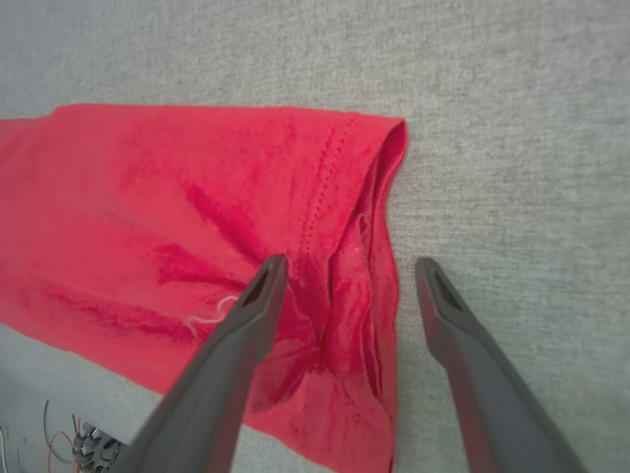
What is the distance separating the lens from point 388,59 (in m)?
0.106

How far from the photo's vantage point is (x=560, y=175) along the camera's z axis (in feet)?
0.279

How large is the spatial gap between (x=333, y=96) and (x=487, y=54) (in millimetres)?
51

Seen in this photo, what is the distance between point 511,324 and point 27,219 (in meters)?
0.257

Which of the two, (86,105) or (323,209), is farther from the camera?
(86,105)

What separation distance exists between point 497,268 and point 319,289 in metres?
0.056

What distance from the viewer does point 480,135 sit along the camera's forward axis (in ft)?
0.309

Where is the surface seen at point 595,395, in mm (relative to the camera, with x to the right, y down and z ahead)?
(80, 45, 84)

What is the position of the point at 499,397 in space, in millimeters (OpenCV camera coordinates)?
(36, 32, 60)

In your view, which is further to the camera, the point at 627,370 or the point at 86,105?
the point at 86,105

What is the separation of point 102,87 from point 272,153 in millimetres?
133

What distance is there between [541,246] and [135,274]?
0.543 ft

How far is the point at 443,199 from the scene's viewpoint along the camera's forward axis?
0.100m

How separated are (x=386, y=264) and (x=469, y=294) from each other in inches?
1.08

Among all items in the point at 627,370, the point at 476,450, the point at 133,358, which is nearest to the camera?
the point at 476,450

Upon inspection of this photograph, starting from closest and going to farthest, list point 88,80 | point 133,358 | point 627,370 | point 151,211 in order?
point 627,370 → point 151,211 → point 133,358 → point 88,80

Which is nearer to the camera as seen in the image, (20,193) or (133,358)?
(133,358)

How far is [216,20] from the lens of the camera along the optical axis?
0.142 metres

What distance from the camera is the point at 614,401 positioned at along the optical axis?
0.082 metres

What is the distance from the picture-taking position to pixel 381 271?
0.347 feet

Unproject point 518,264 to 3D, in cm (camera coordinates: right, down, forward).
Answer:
(6.0, 0.8, 9.1)

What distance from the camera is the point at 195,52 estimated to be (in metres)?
0.148

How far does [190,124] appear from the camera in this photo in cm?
13.3
